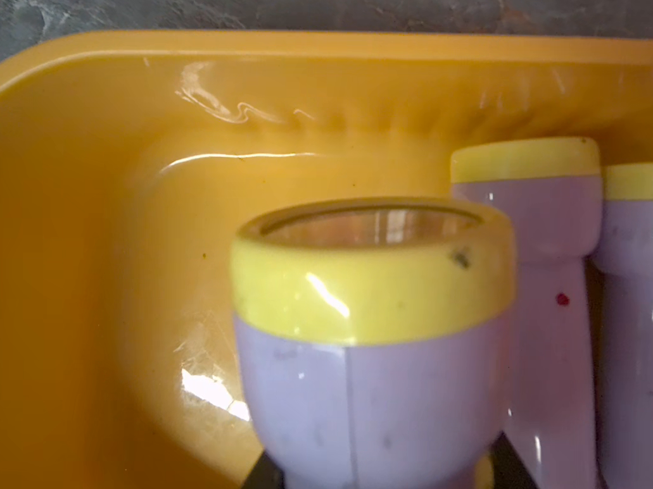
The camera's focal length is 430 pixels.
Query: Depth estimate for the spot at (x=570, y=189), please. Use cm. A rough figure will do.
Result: About 11 cm.
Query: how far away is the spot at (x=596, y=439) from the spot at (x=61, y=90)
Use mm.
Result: It comes to 179 mm.
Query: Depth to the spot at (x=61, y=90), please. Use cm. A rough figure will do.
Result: Maybe 11 cm.
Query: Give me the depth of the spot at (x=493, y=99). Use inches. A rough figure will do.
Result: The depth is 4 in.
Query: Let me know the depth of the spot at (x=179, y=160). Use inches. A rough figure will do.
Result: 7 in.
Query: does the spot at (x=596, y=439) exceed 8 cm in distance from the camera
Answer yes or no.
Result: Yes.
